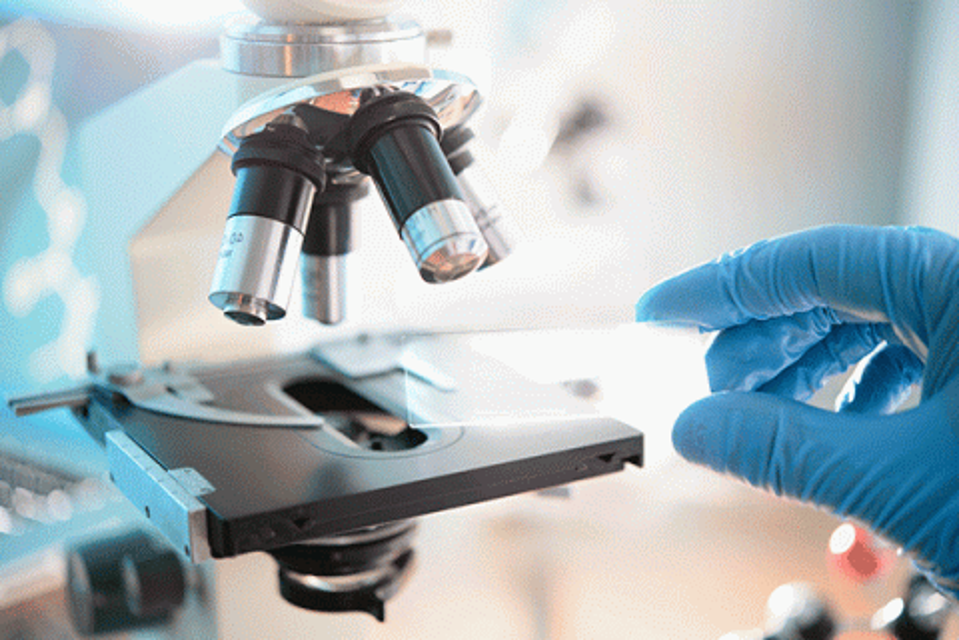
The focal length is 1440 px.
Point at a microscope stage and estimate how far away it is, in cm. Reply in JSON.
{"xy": [340, 439], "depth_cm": 37.5}
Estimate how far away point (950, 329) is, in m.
0.317
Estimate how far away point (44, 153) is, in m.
0.483
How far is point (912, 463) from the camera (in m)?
0.317
